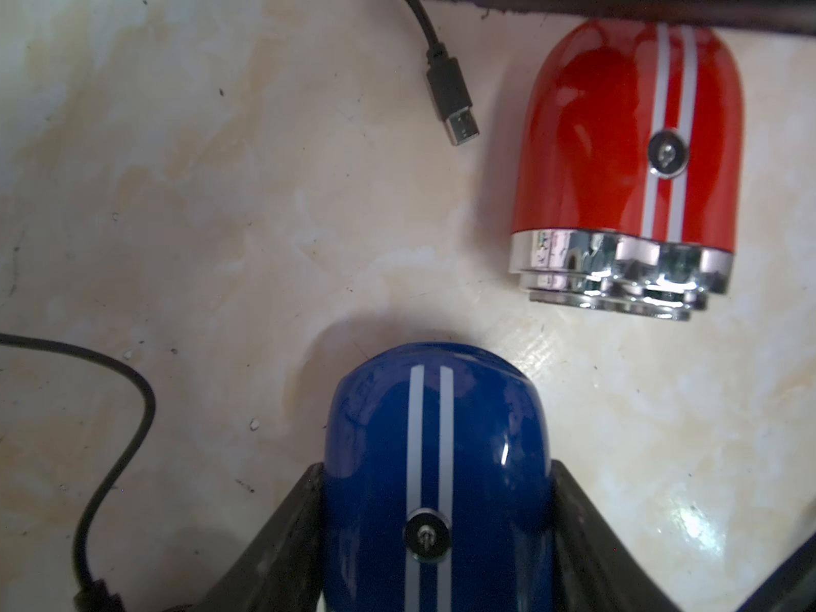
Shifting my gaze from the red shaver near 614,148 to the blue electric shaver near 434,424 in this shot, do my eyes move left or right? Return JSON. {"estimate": "left"}
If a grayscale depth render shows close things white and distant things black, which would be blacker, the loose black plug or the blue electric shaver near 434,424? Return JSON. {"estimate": "the loose black plug"}
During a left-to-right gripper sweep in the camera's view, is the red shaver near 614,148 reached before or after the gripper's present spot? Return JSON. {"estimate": "after"}
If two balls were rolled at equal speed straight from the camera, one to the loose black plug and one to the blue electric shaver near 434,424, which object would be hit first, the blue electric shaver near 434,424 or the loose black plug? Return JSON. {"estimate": "the blue electric shaver"}
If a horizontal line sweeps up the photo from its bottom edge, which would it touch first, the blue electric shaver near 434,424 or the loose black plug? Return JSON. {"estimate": "the blue electric shaver"}
